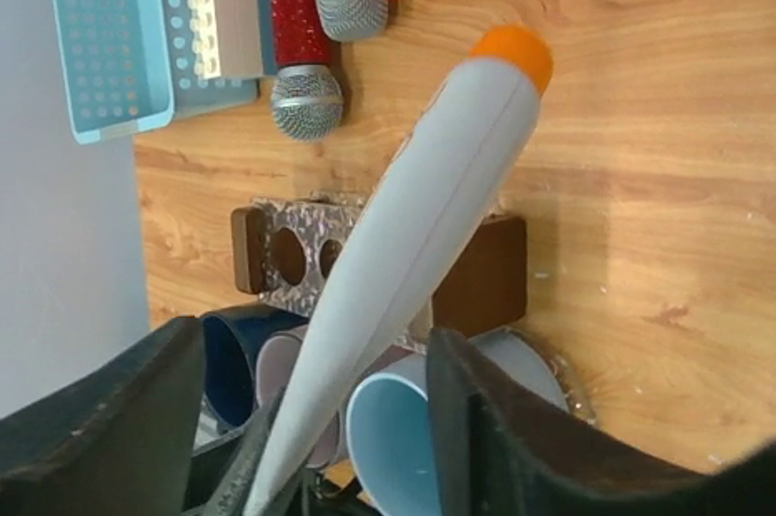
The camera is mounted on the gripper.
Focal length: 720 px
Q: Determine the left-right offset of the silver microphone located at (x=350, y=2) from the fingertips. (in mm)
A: 11 mm right.
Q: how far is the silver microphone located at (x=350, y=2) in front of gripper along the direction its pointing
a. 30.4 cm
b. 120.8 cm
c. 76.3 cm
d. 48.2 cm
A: a
